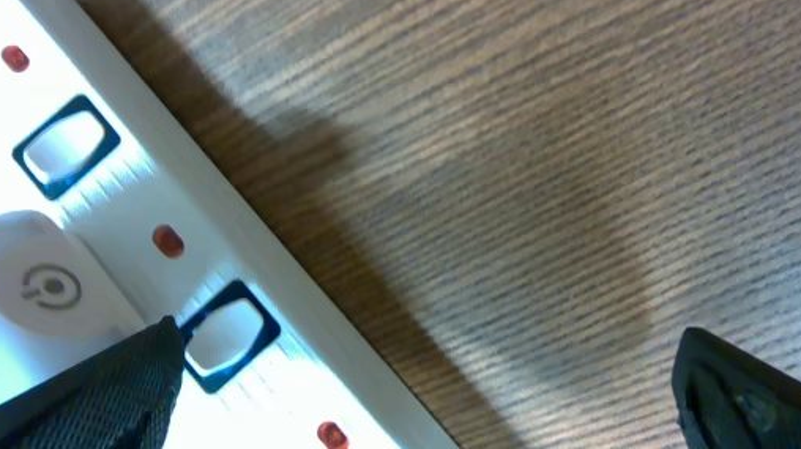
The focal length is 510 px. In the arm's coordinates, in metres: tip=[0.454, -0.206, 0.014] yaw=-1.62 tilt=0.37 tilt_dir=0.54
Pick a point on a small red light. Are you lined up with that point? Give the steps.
Small red light: at (14, 57)
Spot straight below the gripper: (450, 302)
Gap right in the picture: about -0.097 m
Gap up in the picture: about 0.055 m
Picture right, in the arm's axes = (cos(yaw), sin(yaw)) = (cos(-1.62), sin(-1.62)) = (-0.049, -0.999)
Picture up, in the arm's axes = (-sin(yaw), cos(yaw)) = (0.999, -0.049)
Move = gap right * picture right + gap up * picture up = -0.097 * (-0.049, -0.999) + 0.055 * (0.999, -0.049) = (0.060, 0.094) m
Goal = tip + move = (0.454, -0.206) + (0.060, 0.094) = (0.514, -0.112) m
Length of the move = sqrt(0.060^2 + 0.094^2) = 0.112 m
Lined up (within 0.02 m)? 0.112 >= 0.02, so no
